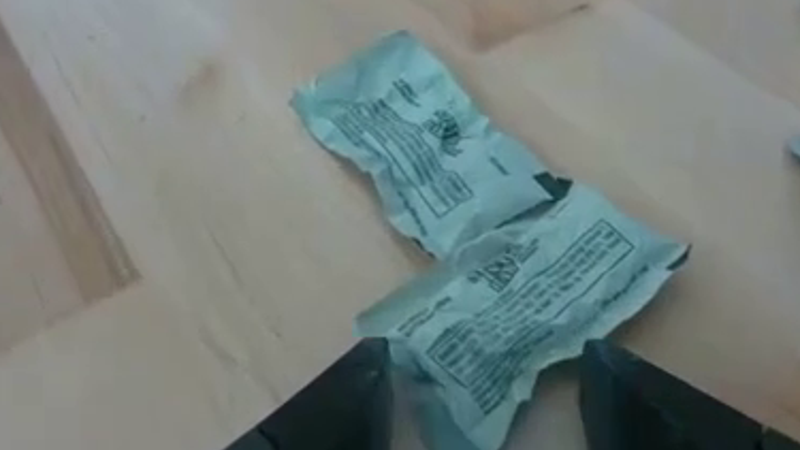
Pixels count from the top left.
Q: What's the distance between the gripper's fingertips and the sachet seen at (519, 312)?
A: 0.010 m
